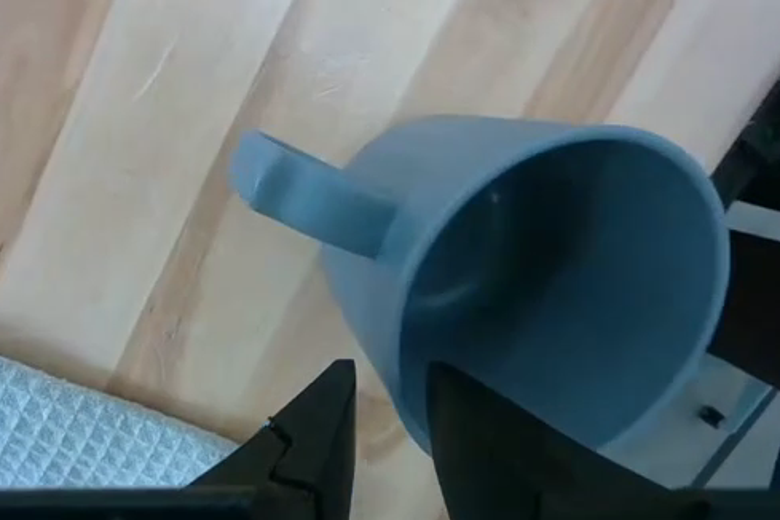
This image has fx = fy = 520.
To get to the blue-grey mug in this view, which way must the handle slide, left or right?
Options: left | right
right
Toward the handle: does the blue-grey mug go closer to the camera or farther from the camera?
Options: closer | farther
closer
